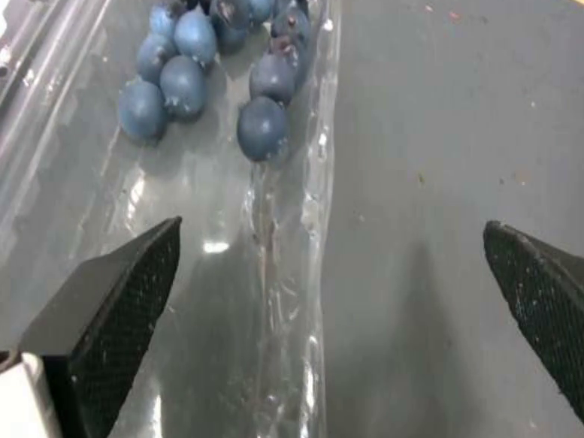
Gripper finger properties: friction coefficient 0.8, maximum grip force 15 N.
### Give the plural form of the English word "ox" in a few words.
The plural is "oxen"

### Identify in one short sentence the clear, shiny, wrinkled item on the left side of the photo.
It is a transparent plastic bag.

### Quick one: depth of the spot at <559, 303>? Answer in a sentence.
I'd estimate 0.085 m.

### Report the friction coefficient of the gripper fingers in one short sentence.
The friction coefficient of the gripper fingers is 0.8.

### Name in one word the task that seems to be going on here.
Bagging

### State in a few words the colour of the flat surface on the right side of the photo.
Dull grey

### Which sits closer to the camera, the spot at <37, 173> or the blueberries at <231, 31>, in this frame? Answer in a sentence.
The nearer one is the spot at <37, 173>.

